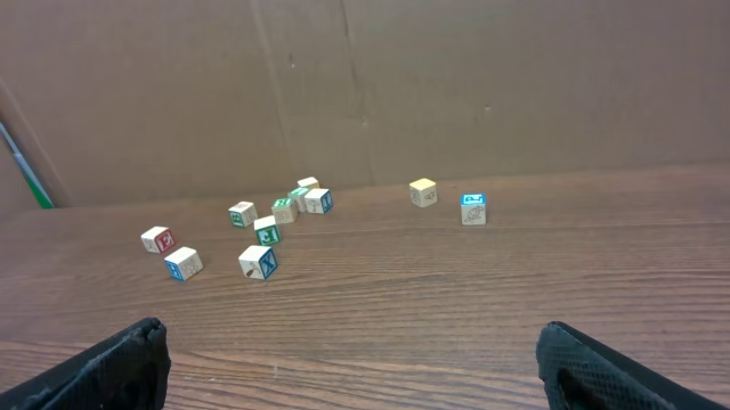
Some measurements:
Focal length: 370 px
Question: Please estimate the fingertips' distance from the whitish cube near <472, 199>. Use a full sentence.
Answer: From the end effector fingertips to the whitish cube near <472, 199> it is 40.8 centimeters.

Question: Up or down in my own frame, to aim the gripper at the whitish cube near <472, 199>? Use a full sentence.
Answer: In the gripper frame, pointing straight at the whitish cube near <472, 199> requires the gripper to move down.

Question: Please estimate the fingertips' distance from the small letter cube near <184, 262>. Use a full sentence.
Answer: From the end effector fingertips to the small letter cube near <184, 262> it is 44.6 centimeters.

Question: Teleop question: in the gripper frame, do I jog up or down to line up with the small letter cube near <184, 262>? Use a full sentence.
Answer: In the gripper's frame, the vertical direction toward the small letter cube near <184, 262> is down.

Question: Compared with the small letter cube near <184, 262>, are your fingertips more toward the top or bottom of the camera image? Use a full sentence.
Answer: The fingertips are closer to the bottom edge than the small letter cube near <184, 262>.

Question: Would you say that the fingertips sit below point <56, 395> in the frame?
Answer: No.

